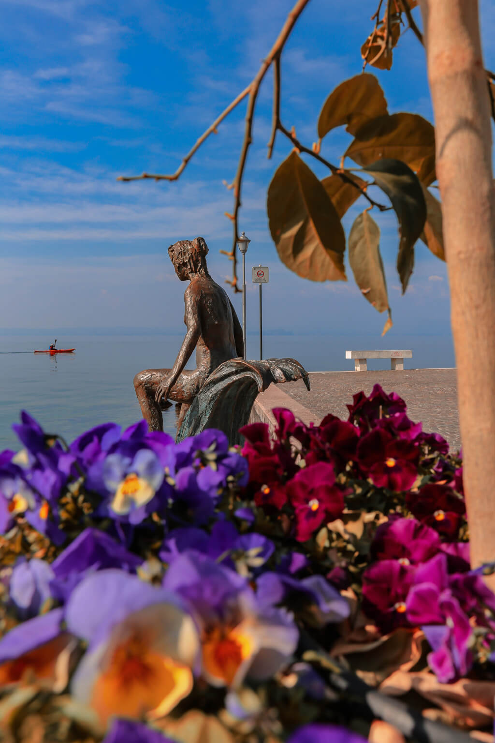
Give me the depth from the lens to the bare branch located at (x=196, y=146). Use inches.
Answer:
About 23.0 inches
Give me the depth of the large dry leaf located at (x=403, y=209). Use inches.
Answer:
About 21.7 inches
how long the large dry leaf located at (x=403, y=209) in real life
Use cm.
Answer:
About 10.3 centimetres
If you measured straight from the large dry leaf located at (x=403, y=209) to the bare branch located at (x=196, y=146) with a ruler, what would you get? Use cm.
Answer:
About 17.8 centimetres
